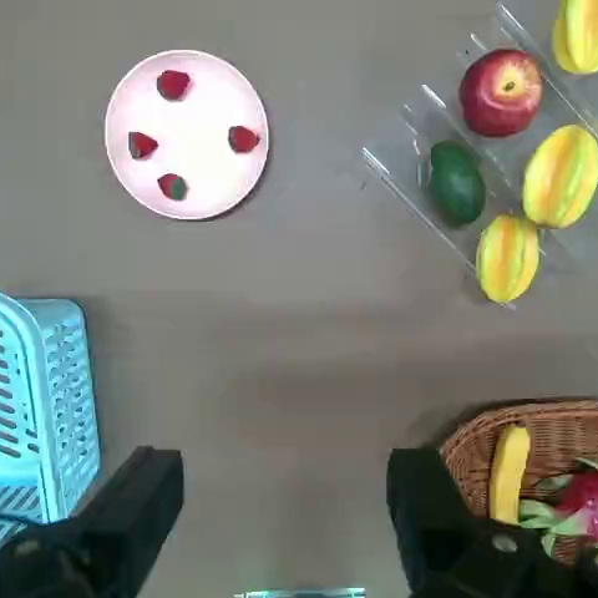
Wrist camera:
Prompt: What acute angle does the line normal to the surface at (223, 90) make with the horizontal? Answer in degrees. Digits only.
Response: 80

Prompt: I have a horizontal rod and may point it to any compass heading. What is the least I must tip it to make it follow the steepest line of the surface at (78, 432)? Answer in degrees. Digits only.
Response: 83

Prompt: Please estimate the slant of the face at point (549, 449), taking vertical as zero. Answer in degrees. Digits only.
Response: 81

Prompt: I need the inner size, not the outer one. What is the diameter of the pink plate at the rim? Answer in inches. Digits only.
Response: 7.2

